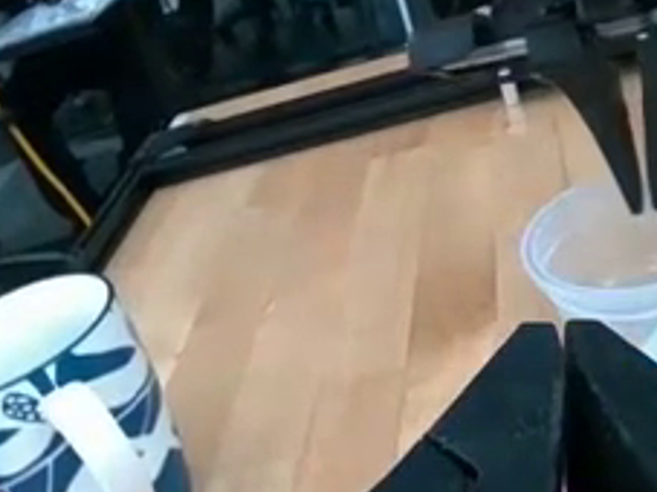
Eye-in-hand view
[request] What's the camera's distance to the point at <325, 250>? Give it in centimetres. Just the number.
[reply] 59.6
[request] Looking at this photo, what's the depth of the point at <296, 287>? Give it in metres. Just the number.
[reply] 0.565
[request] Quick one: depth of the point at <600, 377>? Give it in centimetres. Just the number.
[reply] 8.6
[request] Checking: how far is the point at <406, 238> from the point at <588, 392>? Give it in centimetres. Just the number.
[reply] 48.7
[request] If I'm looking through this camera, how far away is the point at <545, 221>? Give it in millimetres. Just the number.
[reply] 429
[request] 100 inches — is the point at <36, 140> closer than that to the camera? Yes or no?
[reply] Yes.
